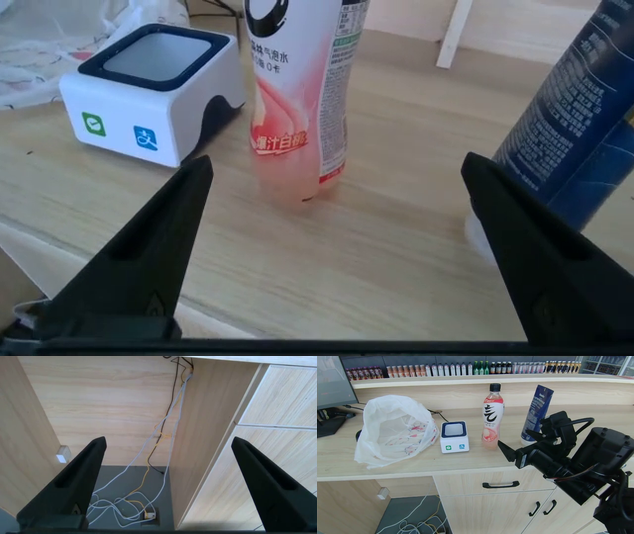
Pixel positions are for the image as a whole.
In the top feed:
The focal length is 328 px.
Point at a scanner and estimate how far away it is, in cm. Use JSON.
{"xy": [149, 94], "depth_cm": 21.8}
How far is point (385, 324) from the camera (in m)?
0.178
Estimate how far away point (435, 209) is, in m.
0.246
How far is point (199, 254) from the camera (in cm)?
19.9
